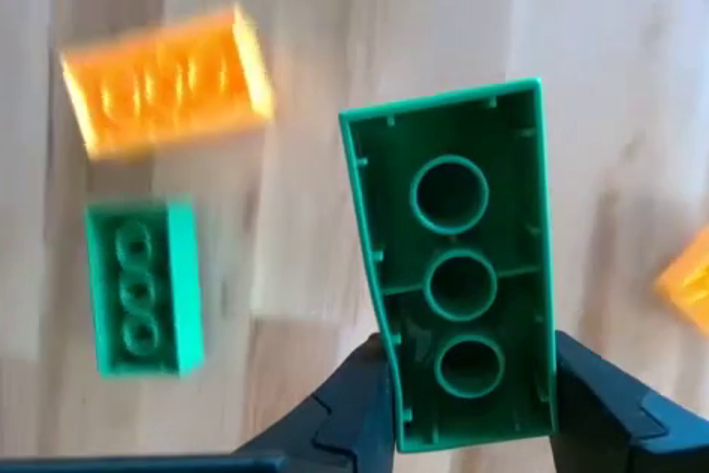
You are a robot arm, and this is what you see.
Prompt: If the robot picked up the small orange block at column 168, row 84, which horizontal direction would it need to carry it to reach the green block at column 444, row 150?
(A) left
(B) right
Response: (B) right

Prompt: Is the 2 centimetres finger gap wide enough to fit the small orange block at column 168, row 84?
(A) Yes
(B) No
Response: (B) No

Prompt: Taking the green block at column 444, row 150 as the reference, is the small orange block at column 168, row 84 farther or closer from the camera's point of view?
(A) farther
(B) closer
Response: (A) farther

